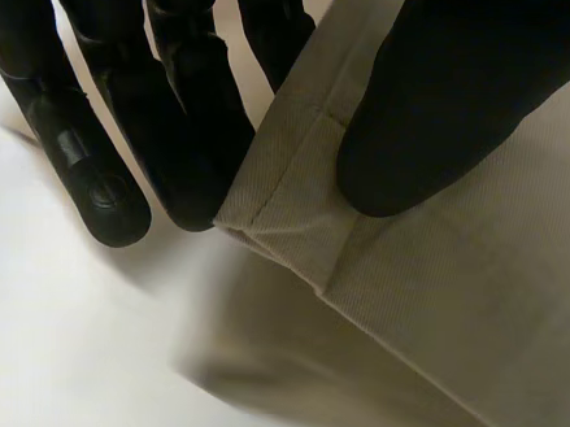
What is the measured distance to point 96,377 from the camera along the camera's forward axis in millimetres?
262

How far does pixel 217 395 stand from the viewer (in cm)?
22.0

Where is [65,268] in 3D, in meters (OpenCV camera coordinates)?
(-0.142, 0.035, 0.320)

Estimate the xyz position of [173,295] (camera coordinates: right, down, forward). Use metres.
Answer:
(-0.058, 0.042, 0.258)

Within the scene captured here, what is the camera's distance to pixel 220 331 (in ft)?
0.77

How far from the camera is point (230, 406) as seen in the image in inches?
8.41

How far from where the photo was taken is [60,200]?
0.36 m

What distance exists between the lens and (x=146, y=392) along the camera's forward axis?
24.0cm

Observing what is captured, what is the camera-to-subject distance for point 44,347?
0.30 meters

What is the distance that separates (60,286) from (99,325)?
56 millimetres

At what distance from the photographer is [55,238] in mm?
342

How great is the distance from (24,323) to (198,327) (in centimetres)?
15.2

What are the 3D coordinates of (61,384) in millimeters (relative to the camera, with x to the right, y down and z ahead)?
(-126, 97, 275)

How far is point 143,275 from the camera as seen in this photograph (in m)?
0.28
